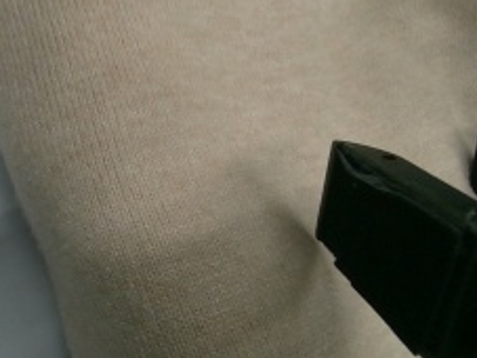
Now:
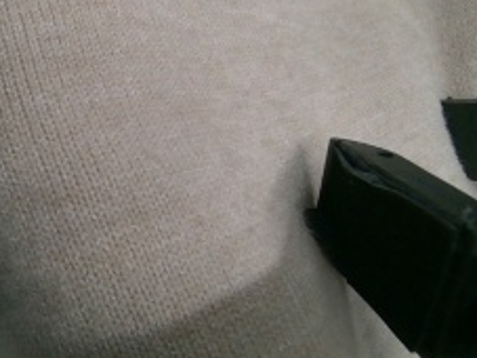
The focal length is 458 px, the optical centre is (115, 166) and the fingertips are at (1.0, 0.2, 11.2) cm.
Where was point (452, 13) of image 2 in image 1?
[460, 71]
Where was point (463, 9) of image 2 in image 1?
[467, 68]
